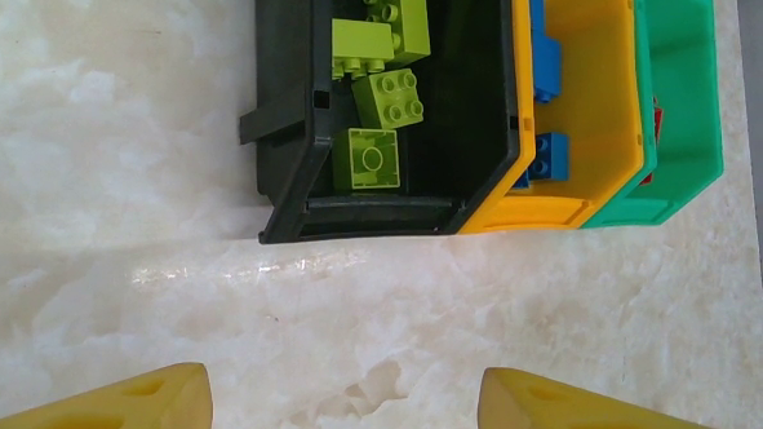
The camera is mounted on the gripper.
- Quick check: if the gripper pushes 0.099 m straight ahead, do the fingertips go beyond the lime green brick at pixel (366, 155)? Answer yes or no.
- No.
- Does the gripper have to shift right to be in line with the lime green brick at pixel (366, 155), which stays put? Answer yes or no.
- Yes.
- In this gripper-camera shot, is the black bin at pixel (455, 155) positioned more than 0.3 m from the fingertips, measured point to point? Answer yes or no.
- No.
